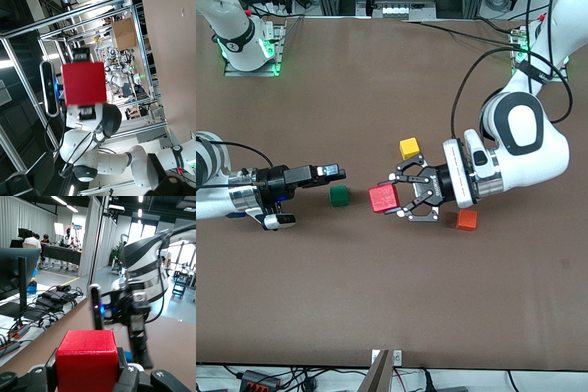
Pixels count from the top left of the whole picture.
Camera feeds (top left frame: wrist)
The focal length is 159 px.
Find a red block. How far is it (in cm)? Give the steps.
Position in the image: (83, 84)
Edges: (82, 61), (86, 105)
Size in the image = sqrt((86 - 82)^2 + (105 - 61)^2) = 44 px
True size ≈ 5.7 cm
Distance from the camera = focal length * true size / size in the image = 159 * 5.7 / 44 = 20.6 cm
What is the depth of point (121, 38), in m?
2.13
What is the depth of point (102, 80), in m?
0.21
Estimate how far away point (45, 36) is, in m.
1.99
